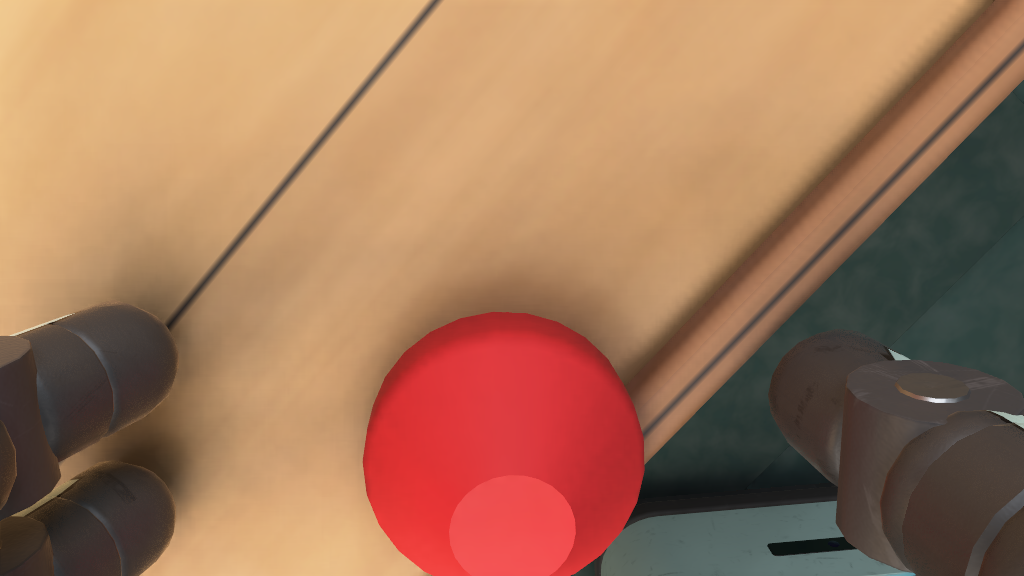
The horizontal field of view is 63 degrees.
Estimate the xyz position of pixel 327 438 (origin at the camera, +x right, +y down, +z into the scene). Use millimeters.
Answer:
(-36, 29, 162)

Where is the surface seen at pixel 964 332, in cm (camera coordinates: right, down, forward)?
(56.2, 5.5, 103.8)

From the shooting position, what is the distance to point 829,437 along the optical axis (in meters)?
0.133

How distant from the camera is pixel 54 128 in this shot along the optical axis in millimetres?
144

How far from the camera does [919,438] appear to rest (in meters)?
0.114

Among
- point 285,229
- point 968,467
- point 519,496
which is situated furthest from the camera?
point 285,229

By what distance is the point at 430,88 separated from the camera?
0.146 metres

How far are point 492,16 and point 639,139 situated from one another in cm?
3.4

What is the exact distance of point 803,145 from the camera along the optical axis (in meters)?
0.152

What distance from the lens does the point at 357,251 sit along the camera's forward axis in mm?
153

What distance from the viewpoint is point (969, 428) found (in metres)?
0.111

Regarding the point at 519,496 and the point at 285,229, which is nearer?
the point at 519,496

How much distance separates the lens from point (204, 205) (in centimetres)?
14.9

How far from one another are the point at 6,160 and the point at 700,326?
12.7cm

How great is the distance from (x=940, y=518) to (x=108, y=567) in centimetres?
12.5

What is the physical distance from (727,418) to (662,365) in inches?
36.61

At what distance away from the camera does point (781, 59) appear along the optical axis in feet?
0.486

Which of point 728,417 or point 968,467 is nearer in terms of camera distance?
point 968,467

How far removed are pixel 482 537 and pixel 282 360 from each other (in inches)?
2.09

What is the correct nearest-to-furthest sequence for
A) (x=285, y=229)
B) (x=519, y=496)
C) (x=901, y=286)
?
(x=519, y=496) → (x=285, y=229) → (x=901, y=286)

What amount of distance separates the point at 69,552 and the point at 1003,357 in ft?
3.765

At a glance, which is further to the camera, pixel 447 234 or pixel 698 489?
pixel 698 489

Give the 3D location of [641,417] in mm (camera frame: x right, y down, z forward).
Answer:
(24, 24, 157)
